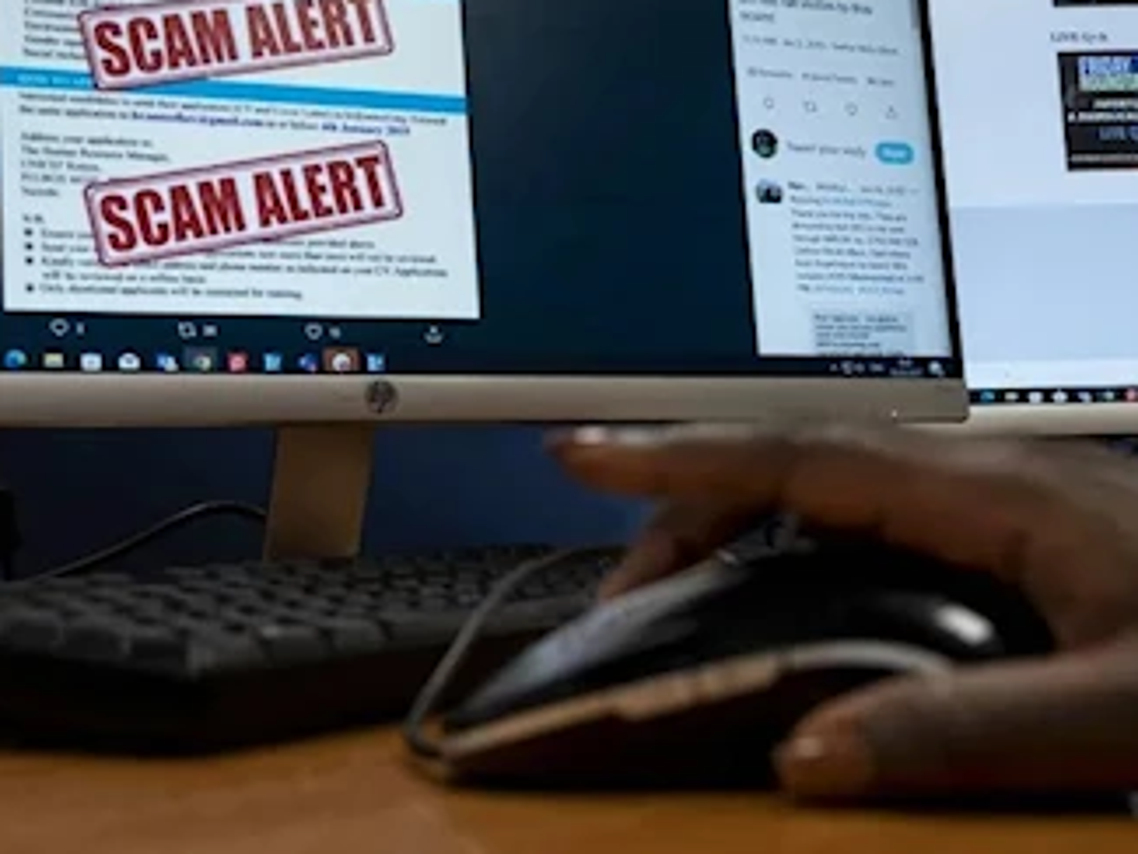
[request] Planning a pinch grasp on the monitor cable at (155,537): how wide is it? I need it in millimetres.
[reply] approximately 6 mm
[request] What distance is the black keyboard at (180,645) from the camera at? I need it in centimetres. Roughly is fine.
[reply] approximately 79 cm
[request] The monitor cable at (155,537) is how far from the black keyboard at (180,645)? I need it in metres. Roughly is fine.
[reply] approximately 0.38 m
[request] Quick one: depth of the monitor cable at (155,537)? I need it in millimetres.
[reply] approximately 1169 mm
